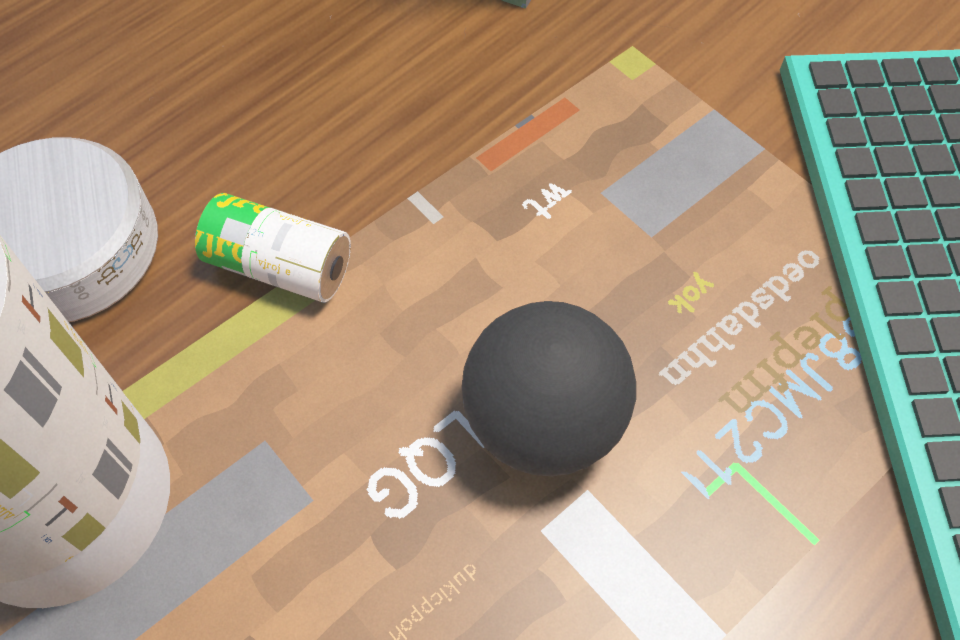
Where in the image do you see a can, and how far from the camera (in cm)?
(76, 222), 40.6 cm

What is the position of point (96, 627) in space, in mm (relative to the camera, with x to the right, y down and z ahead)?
(-147, 118, 357)

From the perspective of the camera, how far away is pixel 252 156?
46.9 centimetres

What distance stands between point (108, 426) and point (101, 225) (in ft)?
0.40

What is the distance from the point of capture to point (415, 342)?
0.42m

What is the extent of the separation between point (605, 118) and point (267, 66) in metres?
0.18

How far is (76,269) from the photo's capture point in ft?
1.30

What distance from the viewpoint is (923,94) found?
0.47 metres

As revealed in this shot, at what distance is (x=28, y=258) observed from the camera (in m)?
0.40

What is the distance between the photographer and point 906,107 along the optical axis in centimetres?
46.5

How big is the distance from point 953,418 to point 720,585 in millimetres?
120

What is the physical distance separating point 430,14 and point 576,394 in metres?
0.28

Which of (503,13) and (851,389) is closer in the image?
(851,389)

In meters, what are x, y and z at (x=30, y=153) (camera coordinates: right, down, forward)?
(-0.205, -0.076, 0.425)

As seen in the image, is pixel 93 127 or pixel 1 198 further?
pixel 93 127

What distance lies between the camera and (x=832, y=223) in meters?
0.44

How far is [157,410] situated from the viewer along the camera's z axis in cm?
40.1

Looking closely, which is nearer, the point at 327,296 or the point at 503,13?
the point at 327,296
